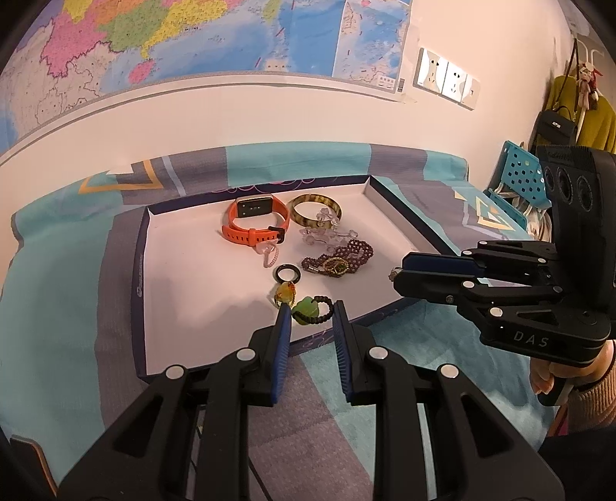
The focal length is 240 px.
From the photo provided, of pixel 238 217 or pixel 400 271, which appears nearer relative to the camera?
pixel 400 271

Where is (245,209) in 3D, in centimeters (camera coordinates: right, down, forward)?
(-7.2, -4.4, 25.4)

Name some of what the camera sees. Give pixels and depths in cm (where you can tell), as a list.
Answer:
- purple beaded bracelet (339,262)
- clear crystal bracelet (327,233)
- yellow amber pendant (284,294): 18.6 cm
- pale pink clip (268,254): 22.5 cm
- black ring (288,274)
- navy tray (139,270): 16.1 cm

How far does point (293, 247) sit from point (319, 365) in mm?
121

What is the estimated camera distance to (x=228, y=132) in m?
0.299

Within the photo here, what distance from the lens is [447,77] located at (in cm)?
34.6

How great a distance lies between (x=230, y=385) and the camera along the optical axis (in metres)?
0.063

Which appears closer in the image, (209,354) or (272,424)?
(272,424)

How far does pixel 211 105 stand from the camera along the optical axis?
0.857 feet

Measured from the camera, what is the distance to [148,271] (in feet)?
0.605

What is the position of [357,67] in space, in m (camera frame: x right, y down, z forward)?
(0.076, -0.293, 0.295)

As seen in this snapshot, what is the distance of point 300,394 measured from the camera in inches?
5.50

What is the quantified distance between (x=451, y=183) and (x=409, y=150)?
0.408 ft

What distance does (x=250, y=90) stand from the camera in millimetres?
269

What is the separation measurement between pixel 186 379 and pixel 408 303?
0.595 ft

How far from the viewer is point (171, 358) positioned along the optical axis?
0.137 metres

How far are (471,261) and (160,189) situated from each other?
37.5 centimetres

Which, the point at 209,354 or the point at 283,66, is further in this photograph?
the point at 283,66
